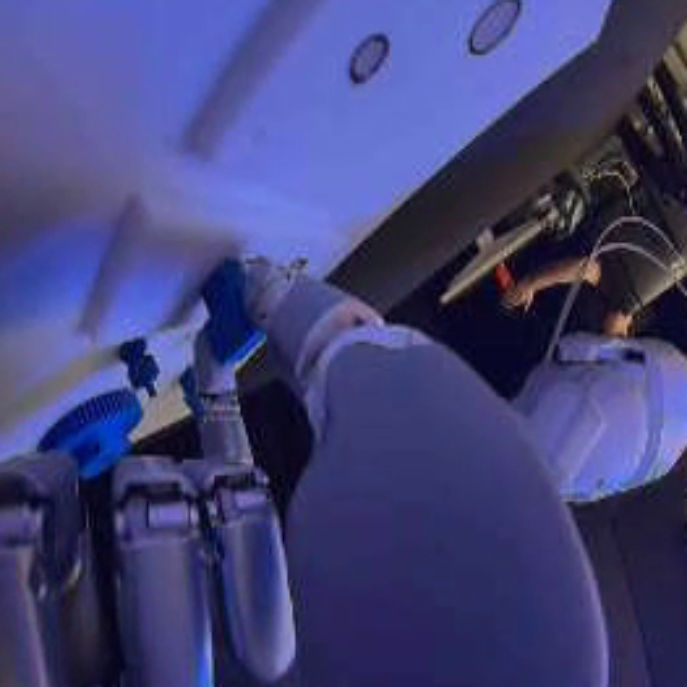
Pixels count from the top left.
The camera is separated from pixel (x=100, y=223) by 7.5 cm.
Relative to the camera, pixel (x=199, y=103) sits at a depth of 7.1 cm.
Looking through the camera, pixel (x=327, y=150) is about 11.2 cm away.
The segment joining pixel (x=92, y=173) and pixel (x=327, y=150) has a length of 7.2 cm.
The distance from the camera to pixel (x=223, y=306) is 12.1 cm.
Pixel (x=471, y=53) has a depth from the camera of 10.8 cm.
